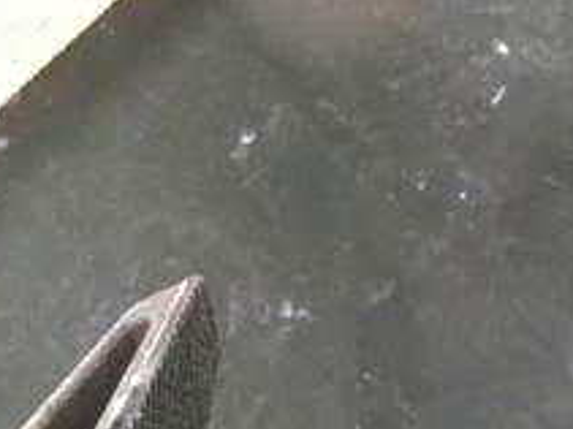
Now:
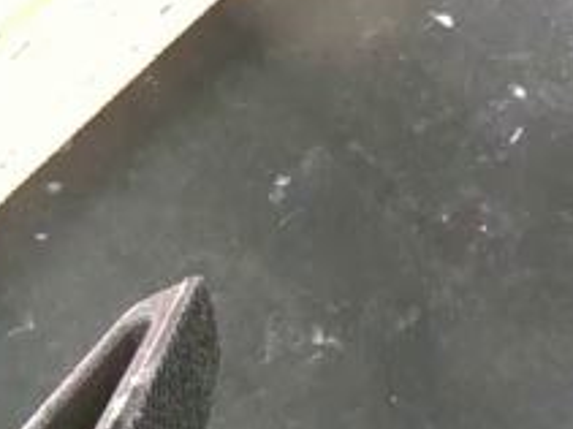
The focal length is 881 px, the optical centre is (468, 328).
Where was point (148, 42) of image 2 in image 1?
out of view
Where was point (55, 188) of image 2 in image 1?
[2, 144]
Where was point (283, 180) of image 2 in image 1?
[248, 137]
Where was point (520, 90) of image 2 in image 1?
[502, 47]
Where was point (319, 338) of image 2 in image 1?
[287, 309]
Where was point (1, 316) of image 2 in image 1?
out of view
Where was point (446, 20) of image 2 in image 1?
out of view
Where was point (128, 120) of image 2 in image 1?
[82, 72]
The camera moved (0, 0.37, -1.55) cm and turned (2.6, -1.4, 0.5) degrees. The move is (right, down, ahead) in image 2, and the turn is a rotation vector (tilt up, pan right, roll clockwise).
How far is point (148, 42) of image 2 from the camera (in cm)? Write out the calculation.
In image 1: out of view, so can't triangulate
Depth ≈ 29.8 cm
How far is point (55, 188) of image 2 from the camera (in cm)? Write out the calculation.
In image 1: (2, 144)
Lens distortion: small
With the camera's turn undone = (2, 144) rotated by (-2.6, 1.4, -0.5) degrees = (32, 191)
Shift in x = 32 - 55 = -23 px
Pixels from centre = 32 - 468 = -436 px
Depth = (focal length · move right - pixels from centre · move ahead) / shift = (881 · 0 - (-436) · (-1.55)) / (-23) = (0 - 675.8) / (-23) = -675.8 / (-23) = 29.4 cm
